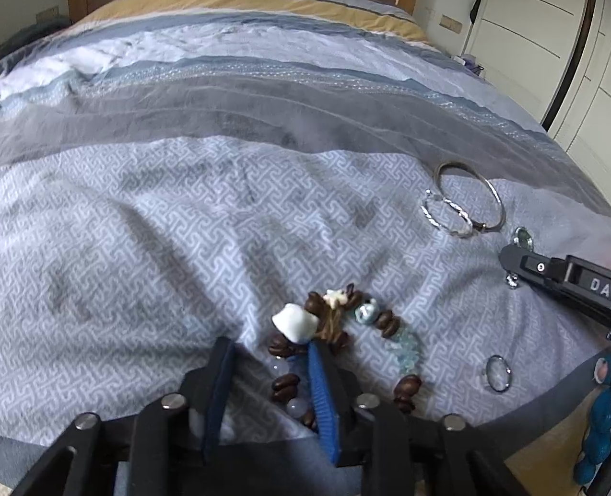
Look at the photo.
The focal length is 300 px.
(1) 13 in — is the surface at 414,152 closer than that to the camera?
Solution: Yes.
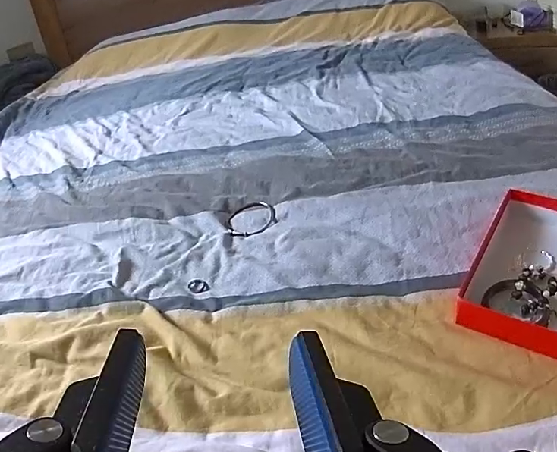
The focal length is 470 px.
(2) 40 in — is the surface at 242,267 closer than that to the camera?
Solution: Yes.
